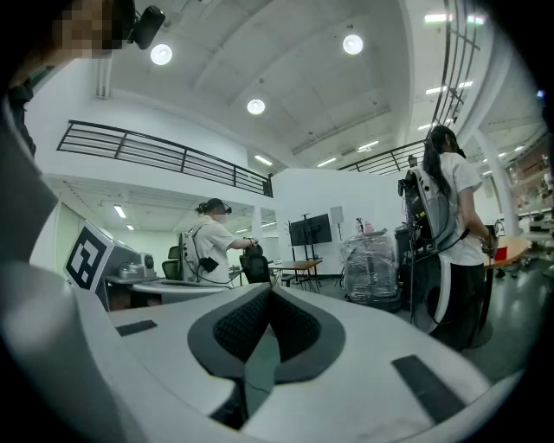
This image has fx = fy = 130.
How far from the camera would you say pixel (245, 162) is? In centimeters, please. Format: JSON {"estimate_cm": 398}
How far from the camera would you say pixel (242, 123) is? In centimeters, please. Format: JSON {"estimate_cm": 345}
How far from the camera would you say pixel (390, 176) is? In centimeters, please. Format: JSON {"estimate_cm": 235}
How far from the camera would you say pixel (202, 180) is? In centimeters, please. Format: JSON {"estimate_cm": 272}
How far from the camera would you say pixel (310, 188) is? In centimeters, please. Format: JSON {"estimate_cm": 346}
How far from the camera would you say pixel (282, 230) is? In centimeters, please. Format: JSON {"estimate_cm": 395}
